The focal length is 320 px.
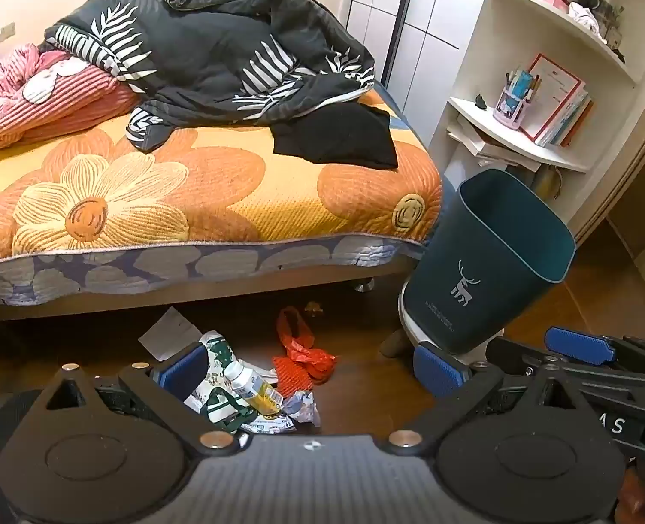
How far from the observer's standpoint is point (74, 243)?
384 millimetres

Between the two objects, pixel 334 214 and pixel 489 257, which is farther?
pixel 334 214

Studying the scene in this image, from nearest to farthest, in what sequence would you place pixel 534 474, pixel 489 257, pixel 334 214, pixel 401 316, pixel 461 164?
pixel 534 474 < pixel 489 257 < pixel 334 214 < pixel 401 316 < pixel 461 164

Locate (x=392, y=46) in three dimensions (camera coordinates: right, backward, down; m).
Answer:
(0.302, -1.117, -0.913)

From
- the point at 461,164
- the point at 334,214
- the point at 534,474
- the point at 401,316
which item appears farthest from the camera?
the point at 461,164

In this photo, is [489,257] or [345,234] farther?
[345,234]

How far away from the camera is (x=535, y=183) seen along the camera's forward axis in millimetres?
927

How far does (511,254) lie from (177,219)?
1.578 ft

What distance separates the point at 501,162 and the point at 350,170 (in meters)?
0.623

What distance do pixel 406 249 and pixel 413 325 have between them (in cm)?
15.8

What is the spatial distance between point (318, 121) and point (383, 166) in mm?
150

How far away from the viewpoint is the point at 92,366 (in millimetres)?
617

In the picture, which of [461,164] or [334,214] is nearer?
[334,214]

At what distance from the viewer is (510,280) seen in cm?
41.2

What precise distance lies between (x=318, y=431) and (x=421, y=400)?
0.873 ft

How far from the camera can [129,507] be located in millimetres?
33

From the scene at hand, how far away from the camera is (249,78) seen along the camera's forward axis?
1.848 feet

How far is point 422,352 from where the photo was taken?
5.09 inches

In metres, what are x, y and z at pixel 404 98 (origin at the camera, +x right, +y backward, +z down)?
(0.340, -1.174, -0.676)

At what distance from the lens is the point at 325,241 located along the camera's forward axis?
55.4 cm

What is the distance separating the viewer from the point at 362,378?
0.732 metres

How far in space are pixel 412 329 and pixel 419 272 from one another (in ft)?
0.417

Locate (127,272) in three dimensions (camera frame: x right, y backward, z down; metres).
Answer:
(-0.317, -0.455, 0.016)
